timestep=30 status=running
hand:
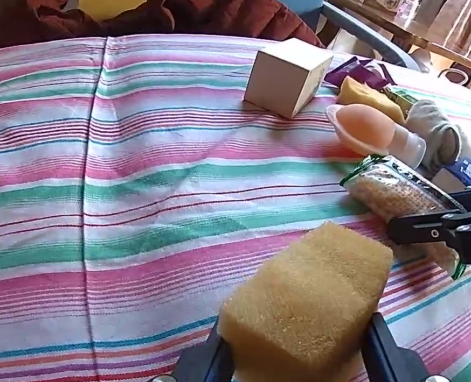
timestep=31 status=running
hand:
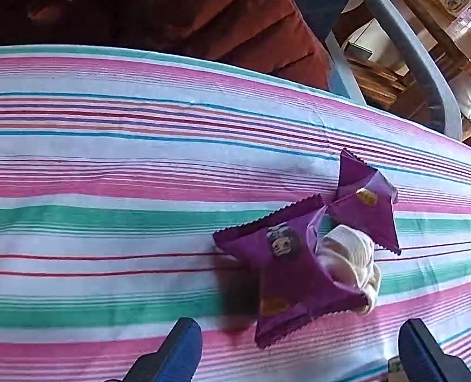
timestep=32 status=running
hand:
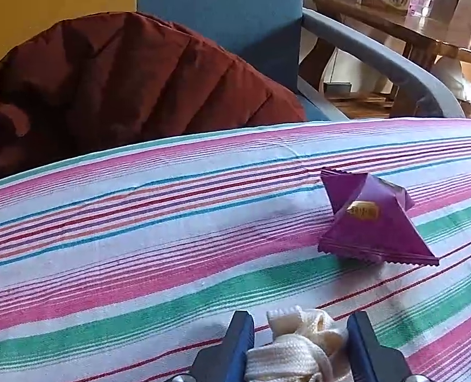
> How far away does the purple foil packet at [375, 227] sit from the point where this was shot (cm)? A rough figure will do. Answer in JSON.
{"result_cm": 13}
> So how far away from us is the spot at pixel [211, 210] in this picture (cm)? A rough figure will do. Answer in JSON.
{"result_cm": 18}
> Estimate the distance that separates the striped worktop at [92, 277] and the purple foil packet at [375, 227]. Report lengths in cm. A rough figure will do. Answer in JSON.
{"result_cm": 13}
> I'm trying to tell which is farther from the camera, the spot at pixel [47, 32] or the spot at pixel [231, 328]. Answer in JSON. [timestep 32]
{"result": "spot at pixel [47, 32]"}
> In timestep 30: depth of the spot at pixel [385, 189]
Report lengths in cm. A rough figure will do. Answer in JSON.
{"result_cm": 21}
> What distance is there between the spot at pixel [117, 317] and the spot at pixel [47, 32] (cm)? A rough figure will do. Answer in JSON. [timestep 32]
{"result_cm": 32}
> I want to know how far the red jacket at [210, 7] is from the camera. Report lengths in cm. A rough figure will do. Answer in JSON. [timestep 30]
{"result_cm": 57}
